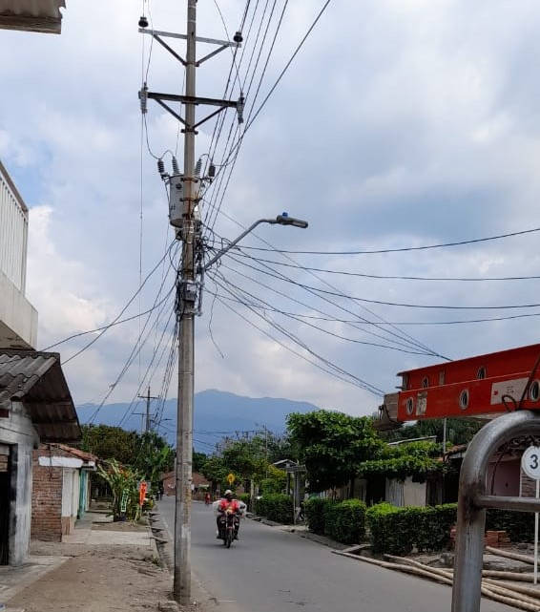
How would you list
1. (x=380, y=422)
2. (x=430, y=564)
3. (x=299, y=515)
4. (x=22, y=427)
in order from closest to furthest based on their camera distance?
(x=380, y=422)
(x=22, y=427)
(x=430, y=564)
(x=299, y=515)

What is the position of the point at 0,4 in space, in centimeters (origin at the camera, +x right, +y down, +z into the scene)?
(-224, -251, 669)

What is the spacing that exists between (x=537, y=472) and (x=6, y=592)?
10022 mm

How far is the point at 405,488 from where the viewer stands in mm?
29109

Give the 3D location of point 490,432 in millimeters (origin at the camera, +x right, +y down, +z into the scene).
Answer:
(845, 485, 3076)

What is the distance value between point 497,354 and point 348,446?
2455 cm

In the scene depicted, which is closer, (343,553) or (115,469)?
(343,553)

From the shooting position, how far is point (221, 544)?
83.6 feet

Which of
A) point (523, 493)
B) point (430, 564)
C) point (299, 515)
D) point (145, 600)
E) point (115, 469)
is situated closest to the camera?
point (145, 600)

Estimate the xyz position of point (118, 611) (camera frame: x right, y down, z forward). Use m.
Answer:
(-2.14, 4.32, 11.38)

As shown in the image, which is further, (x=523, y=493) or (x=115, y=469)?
(x=115, y=469)

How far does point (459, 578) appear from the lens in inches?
115

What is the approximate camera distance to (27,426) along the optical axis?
635 inches

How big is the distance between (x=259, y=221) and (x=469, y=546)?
40.6 feet

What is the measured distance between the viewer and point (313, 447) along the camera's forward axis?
29609mm

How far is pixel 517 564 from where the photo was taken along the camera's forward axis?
16344 mm

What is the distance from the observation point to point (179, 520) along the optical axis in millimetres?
13391

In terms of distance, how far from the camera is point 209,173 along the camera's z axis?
16.5 metres

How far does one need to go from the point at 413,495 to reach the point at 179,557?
17257mm

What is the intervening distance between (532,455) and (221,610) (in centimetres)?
940

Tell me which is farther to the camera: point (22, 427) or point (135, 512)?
point (135, 512)

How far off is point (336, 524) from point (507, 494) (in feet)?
21.1

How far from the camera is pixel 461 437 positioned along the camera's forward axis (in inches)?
1967
